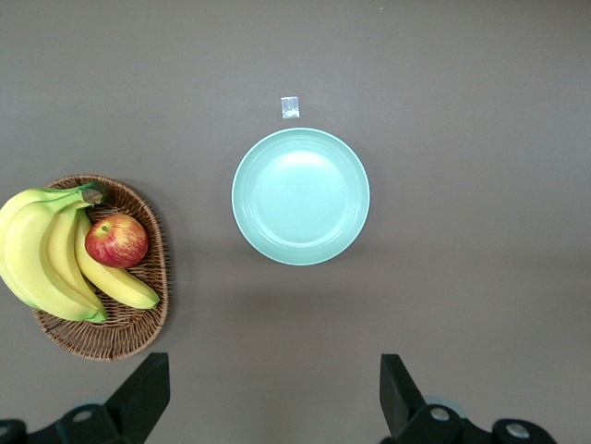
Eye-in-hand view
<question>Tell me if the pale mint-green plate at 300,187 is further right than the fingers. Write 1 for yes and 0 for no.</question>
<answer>1</answer>
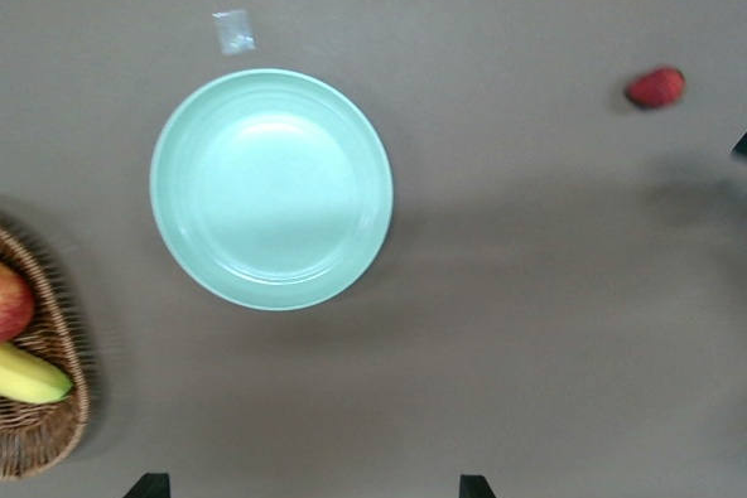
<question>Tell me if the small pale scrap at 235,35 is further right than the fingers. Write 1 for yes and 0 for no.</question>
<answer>0</answer>
